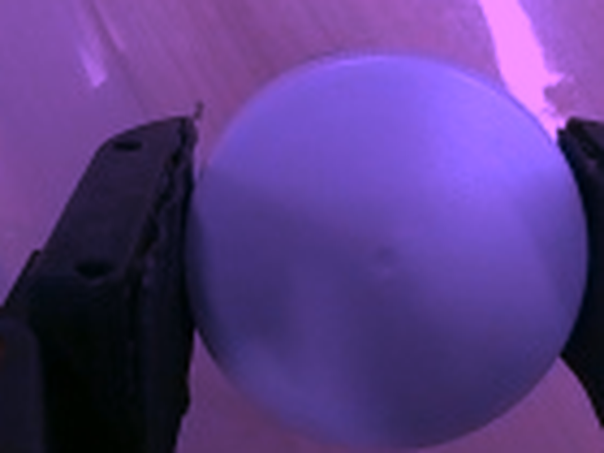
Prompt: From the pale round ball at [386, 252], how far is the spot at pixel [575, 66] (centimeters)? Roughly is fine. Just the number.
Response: 10

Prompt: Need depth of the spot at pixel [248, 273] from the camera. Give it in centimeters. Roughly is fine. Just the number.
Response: 9

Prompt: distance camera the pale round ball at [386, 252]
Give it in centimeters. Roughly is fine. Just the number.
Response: 9

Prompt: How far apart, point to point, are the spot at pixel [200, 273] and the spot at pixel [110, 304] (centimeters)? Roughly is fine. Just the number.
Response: 2

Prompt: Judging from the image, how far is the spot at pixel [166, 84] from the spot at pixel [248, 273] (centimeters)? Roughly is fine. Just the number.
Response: 9

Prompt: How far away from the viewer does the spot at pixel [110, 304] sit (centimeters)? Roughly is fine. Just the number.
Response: 7

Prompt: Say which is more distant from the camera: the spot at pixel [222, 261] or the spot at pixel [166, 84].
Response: spot at pixel [166, 84]

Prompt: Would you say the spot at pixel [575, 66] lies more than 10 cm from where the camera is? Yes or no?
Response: Yes

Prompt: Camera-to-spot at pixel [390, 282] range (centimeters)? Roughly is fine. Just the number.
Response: 9

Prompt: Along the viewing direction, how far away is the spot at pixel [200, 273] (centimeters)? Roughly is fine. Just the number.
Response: 9

